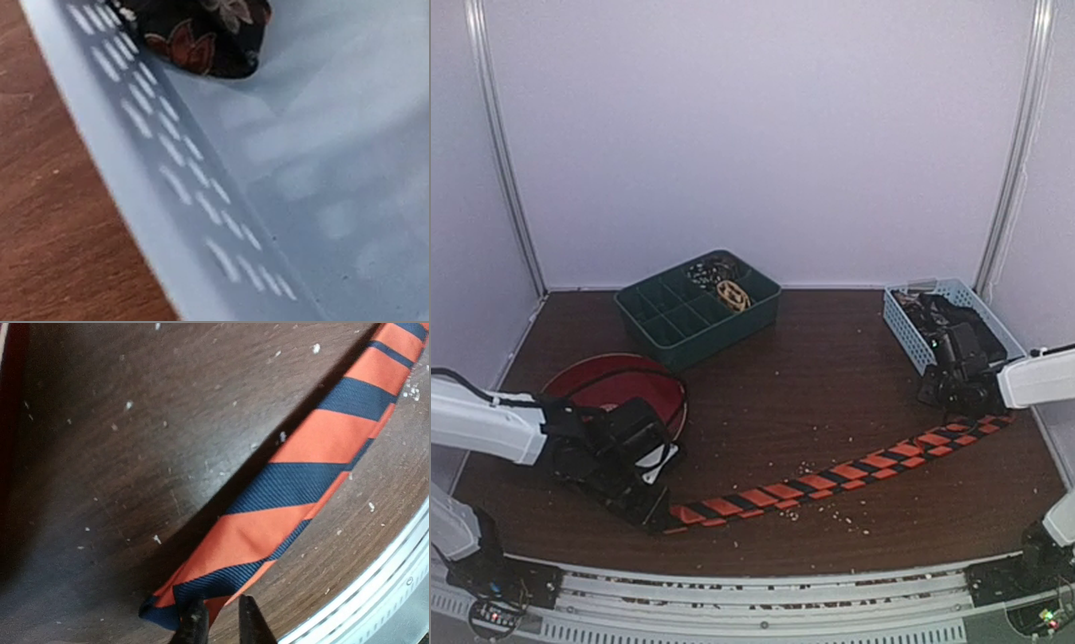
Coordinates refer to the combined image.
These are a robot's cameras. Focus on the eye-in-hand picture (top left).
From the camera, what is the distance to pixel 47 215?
17.2cm

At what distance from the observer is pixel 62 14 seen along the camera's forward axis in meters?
0.08

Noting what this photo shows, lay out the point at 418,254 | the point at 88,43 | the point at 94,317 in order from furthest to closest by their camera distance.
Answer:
1. the point at 94,317
2. the point at 418,254
3. the point at 88,43

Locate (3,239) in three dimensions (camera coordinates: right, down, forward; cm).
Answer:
(-7.7, 2.8, 17.4)

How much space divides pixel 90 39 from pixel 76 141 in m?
0.09

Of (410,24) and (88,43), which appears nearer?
(88,43)

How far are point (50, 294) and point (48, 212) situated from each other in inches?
1.13

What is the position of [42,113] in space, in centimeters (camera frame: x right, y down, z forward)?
(-6.6, -1.8, 18.8)

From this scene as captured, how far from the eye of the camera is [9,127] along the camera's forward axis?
0.628 feet

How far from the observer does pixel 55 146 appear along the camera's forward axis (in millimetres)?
181

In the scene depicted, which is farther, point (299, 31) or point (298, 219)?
point (299, 31)

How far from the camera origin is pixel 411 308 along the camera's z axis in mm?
125

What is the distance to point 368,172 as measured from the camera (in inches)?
5.58

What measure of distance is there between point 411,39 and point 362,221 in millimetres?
62

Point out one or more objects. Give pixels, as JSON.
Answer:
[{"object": "basket wall", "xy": [245, 248]}]

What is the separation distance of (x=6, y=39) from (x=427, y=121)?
0.580ft

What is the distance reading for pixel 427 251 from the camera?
129 millimetres

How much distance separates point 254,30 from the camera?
153 mm
